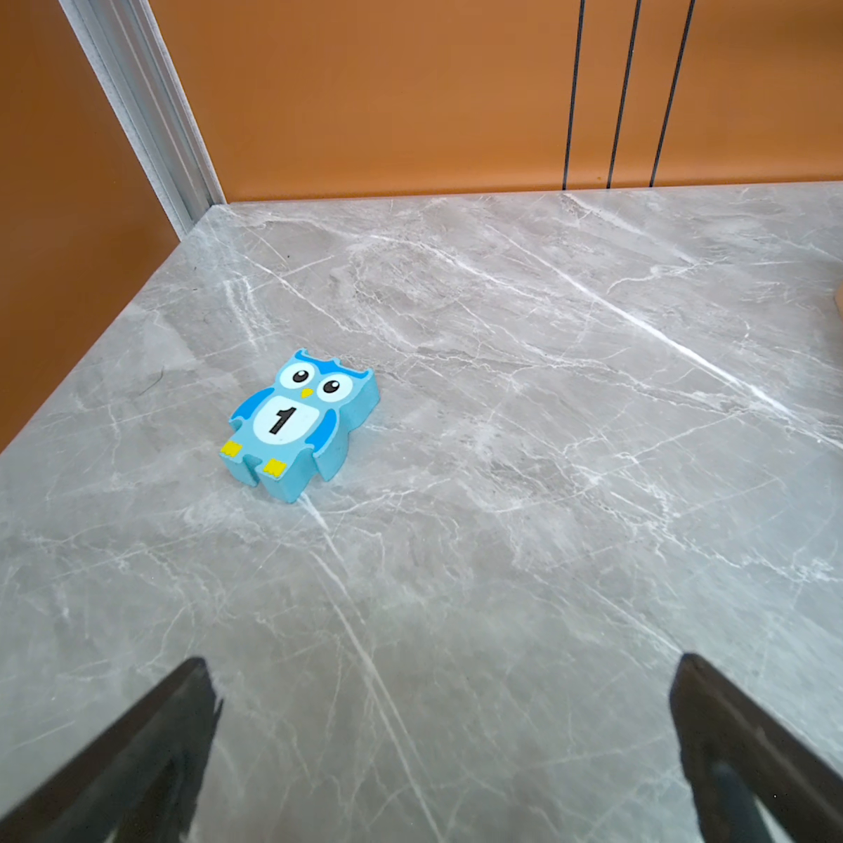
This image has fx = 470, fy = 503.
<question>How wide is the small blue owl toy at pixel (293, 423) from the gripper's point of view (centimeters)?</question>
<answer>5.4 cm</answer>
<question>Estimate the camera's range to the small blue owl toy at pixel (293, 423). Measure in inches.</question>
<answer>8.4 in</answer>
